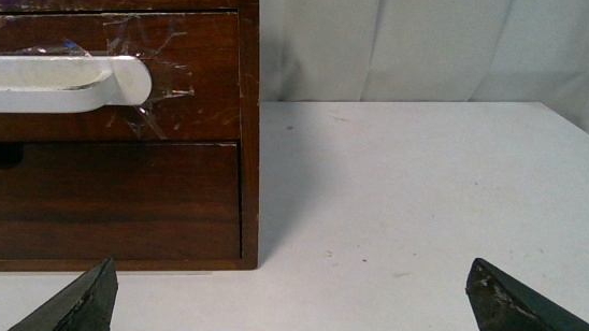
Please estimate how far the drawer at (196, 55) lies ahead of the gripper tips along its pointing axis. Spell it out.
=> one hundred seventy-five millimetres
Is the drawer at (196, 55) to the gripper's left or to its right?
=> left
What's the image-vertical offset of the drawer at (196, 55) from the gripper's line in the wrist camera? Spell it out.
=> up: four millimetres
